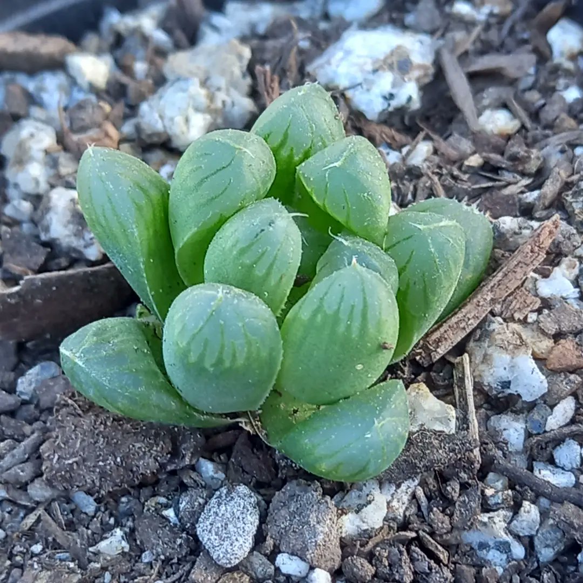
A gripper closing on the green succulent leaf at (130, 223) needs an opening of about 0.7 cm.
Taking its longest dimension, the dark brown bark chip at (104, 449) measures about 1.6 cm.
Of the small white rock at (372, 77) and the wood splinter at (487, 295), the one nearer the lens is the wood splinter.
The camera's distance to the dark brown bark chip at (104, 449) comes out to 12.3 cm.
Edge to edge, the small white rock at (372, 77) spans 1.5 cm.
